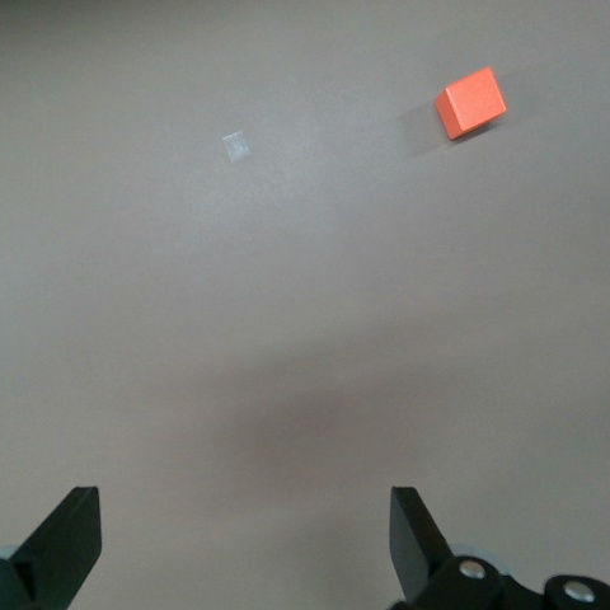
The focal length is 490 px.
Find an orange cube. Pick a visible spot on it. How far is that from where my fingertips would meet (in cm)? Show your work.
Where the fingertips would meet: at (247, 496), depth: about 16.4 cm
Orange cube: at (470, 103), depth: about 51.3 cm
Forward = object depth - fingertip depth = 51.3 - 16.4 = 34.9 cm
Right of the fingertips: about 21.2 cm
Down from the fingertips: about -27.9 cm
Total distance = sqrt(forward^2 + right^2 + down^2) = sqrt(34.9^2 + 21.2^2 + (-27.9)^2) = 49.5 cm
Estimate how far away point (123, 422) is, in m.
0.627
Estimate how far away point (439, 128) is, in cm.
55.6
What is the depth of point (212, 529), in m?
0.640
